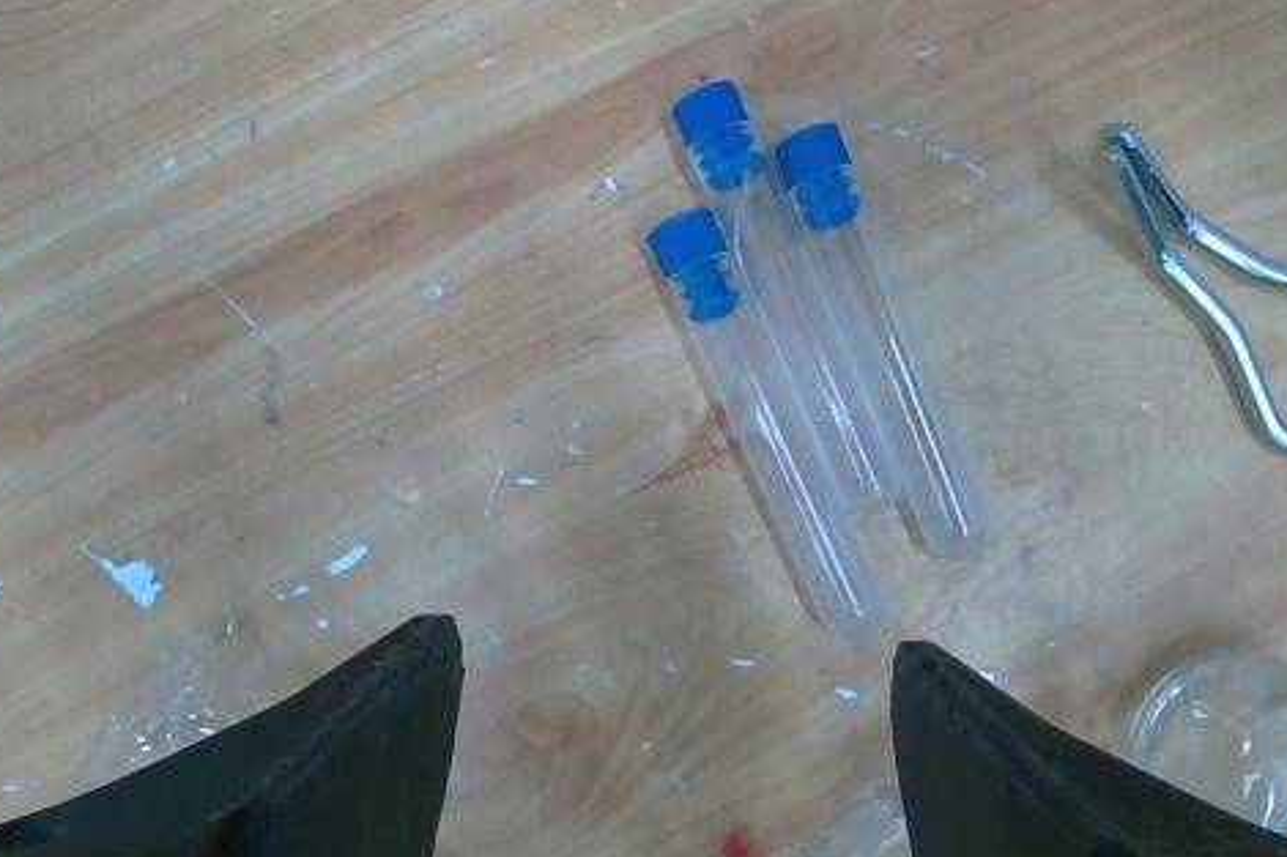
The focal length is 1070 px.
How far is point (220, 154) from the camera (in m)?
0.204
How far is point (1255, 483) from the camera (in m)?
0.208
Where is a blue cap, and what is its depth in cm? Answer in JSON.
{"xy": [814, 160], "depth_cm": 19.5}
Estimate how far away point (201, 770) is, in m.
0.091
